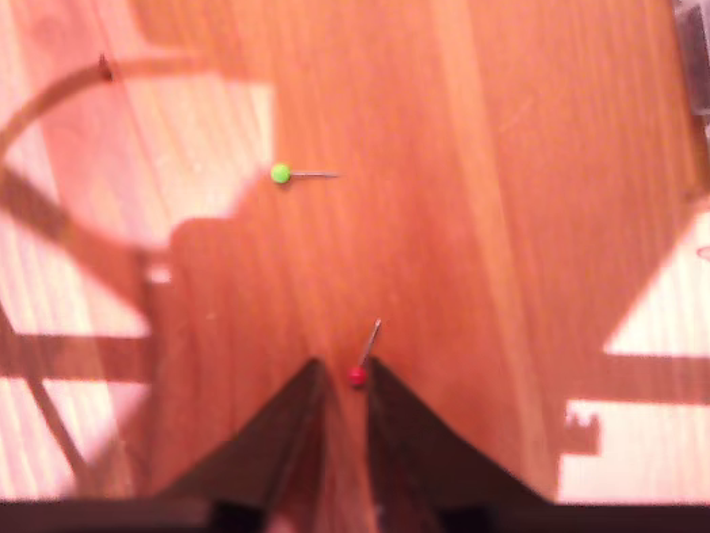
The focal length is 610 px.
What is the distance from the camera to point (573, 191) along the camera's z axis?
0.127m

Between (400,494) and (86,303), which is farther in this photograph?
(86,303)

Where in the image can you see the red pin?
(358, 376)

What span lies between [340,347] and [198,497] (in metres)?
0.059

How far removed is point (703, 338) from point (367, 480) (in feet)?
0.252

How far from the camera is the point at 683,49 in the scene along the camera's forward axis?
12.0cm

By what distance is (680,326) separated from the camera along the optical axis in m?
0.130

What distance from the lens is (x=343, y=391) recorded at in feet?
0.445

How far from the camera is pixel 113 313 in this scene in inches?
5.33

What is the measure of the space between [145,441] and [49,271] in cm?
4.4

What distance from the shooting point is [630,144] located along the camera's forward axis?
0.124m

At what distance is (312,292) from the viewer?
132 millimetres

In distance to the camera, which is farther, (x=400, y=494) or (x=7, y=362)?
(x=7, y=362)

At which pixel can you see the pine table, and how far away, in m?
(502, 122), 0.125 m

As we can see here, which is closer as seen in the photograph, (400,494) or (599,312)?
(400,494)

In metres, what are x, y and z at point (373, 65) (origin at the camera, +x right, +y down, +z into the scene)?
(0.004, -0.041, 0.124)

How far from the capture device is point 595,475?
0.445ft

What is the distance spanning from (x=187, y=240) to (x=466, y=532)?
89 mm

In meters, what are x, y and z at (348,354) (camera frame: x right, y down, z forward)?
(-0.001, 0.019, 0.134)
